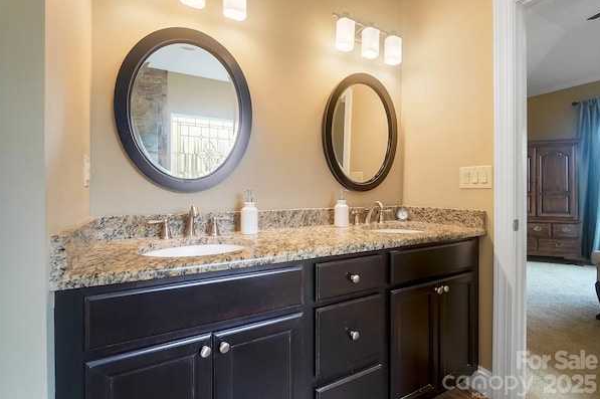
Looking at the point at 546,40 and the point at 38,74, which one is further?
the point at 546,40

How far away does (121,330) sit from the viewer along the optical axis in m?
0.77

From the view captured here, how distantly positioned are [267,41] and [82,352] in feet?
5.10

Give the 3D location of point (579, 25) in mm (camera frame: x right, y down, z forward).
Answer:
(2715, -1690, 2856)

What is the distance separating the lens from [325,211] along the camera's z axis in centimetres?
178

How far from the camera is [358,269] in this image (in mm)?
1198

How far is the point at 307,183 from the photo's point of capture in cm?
175

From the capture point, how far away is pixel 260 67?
1578mm

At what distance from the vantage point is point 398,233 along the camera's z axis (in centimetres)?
160

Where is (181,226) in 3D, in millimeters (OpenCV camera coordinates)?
(-546, 125, 1353)

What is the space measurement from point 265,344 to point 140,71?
1241 millimetres

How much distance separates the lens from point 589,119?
430 centimetres

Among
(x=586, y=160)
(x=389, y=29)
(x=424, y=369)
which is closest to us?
(x=424, y=369)

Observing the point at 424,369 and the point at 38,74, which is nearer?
the point at 38,74

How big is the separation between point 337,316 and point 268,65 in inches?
51.4

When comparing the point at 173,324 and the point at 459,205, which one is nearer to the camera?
the point at 173,324

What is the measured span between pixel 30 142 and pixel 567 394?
8.39ft

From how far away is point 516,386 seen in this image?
1.52 metres

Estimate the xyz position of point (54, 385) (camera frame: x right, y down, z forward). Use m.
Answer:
(-0.60, 0.46, 0.72)

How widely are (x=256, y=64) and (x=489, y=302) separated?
1.81 metres

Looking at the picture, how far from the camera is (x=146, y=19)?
1.30 metres

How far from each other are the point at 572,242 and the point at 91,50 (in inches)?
229

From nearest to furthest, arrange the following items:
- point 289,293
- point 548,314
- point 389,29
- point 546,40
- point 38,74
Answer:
point 38,74, point 289,293, point 389,29, point 548,314, point 546,40
